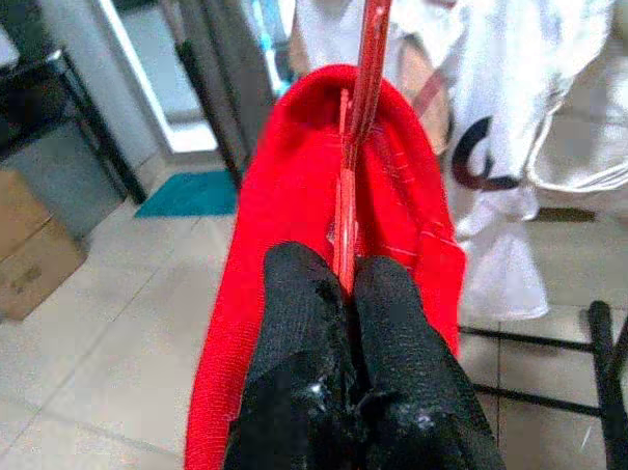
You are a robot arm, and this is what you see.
Give me the range from the camera to the spot at pixel (448, 14). 0.438 m
What's the depth to the spot at pixel (293, 186)? 0.145 m
From the camera's point of view, is the spot at pixel (491, 306) or the spot at pixel (415, 36) farther away? the spot at pixel (491, 306)
Out of the spot at pixel (326, 348) and the spot at pixel (375, 268), which is closer in? the spot at pixel (326, 348)
I need the actual distance from the spot at pixel (293, 186) to the spot at pixel (326, 348), not the on-screen one. 0.091 m
Between the spot at pixel (448, 14) and the spot at pixel (375, 268), how far is it? 0.442 m
Tell me the distance from the viewpoint to the spot at pixel (324, 226). 0.134 m
